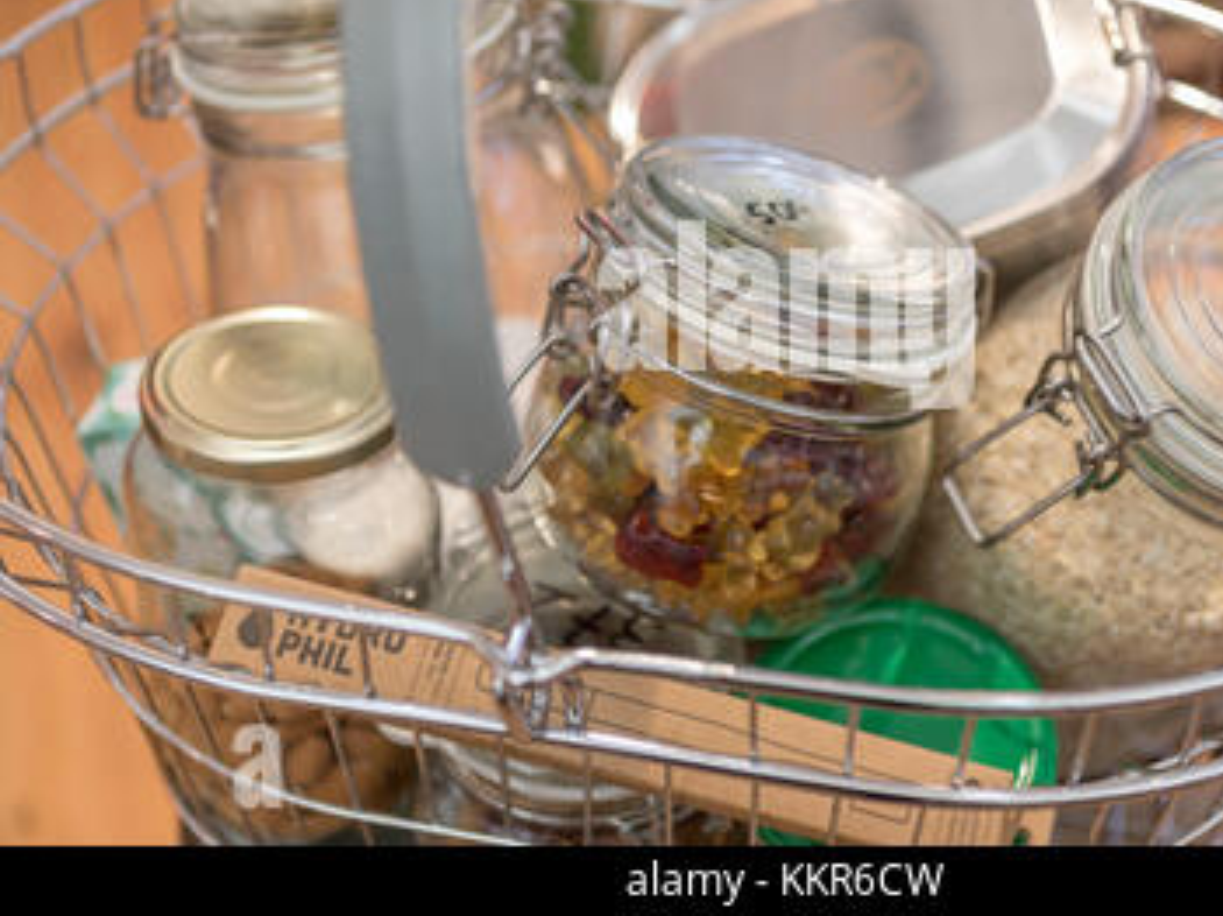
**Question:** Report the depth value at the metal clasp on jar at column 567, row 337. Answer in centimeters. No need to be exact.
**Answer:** 51 cm.

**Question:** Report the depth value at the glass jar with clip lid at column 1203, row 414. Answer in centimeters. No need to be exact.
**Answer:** 53 cm.

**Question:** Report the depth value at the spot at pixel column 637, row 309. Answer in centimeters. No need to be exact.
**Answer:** 53 cm.

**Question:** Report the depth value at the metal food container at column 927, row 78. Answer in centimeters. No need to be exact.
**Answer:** 64 cm.

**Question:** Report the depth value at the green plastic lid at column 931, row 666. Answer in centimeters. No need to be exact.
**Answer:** 57 cm.

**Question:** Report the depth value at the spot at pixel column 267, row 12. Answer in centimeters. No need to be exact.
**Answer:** 60 cm.

